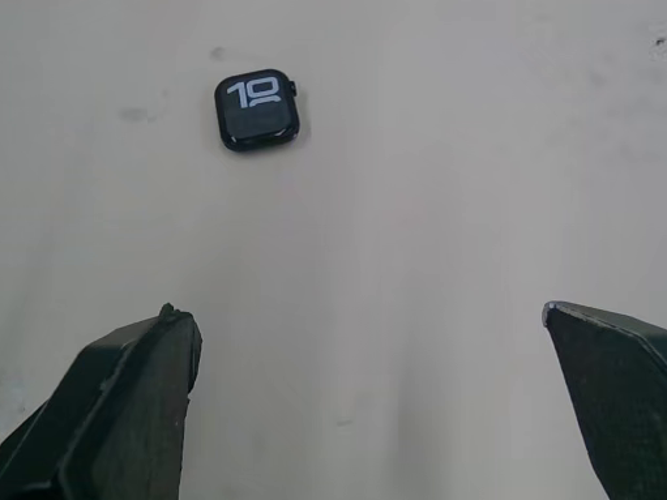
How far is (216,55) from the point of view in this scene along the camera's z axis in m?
0.255

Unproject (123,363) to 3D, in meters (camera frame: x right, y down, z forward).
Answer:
(-0.029, 0.016, 0.069)

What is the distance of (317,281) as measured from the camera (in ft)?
0.664

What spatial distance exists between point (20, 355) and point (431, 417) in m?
0.157

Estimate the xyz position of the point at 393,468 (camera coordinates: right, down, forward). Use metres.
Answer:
(0.020, 0.073, 0.171)

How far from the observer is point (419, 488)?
16.8 centimetres

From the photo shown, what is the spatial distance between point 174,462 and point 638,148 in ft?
0.749

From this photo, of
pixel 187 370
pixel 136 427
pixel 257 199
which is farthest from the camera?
pixel 257 199

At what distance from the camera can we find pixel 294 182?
0.224m

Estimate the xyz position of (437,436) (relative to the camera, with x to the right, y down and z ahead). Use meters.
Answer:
(0.035, 0.064, 0.174)

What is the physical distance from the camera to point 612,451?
7.9 centimetres

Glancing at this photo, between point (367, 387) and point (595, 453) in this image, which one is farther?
point (367, 387)

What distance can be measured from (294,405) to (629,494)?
0.401 ft

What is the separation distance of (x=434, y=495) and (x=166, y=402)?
12.0 centimetres

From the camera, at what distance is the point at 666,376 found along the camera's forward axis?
68 mm

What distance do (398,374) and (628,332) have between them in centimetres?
11.5

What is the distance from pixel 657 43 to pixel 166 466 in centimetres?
28.1

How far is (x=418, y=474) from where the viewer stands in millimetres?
170

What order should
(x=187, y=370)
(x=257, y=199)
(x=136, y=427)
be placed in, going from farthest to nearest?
(x=257, y=199) → (x=187, y=370) → (x=136, y=427)

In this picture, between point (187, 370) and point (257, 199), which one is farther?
point (257, 199)

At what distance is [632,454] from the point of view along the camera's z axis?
0.074 meters

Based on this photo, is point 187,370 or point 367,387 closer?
point 187,370

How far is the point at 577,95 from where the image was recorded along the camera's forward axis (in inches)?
9.42
